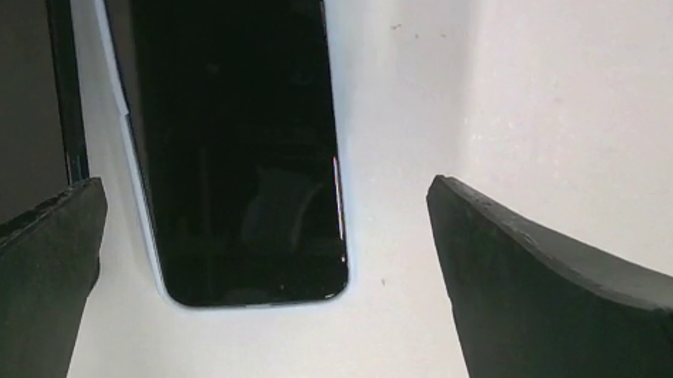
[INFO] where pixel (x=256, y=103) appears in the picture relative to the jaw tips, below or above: above
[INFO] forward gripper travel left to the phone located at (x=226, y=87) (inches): 2
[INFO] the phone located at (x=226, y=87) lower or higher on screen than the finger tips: higher
